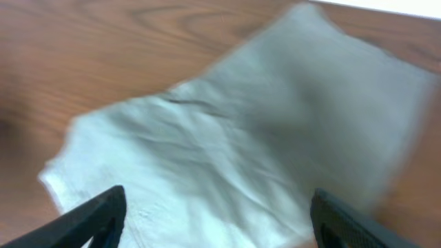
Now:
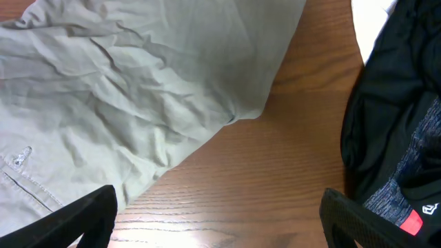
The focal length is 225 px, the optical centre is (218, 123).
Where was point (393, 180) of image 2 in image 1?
out of view
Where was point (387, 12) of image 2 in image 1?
out of view
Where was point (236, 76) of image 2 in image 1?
[337, 177]
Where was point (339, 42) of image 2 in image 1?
out of view
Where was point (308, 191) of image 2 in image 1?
out of view
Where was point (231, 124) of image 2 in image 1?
hidden
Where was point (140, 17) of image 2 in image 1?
[258, 107]
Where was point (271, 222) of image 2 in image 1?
out of view
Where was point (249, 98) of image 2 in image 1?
[348, 203]
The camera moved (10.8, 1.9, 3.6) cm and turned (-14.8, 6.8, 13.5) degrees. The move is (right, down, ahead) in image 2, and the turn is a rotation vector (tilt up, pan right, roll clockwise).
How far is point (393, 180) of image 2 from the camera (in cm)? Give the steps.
Match in image 1: out of view, so can't triangulate
Depth ≈ 24.2 cm
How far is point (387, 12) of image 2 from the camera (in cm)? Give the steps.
Match in image 1: out of view, so can't triangulate
Depth ≈ 30.2 cm
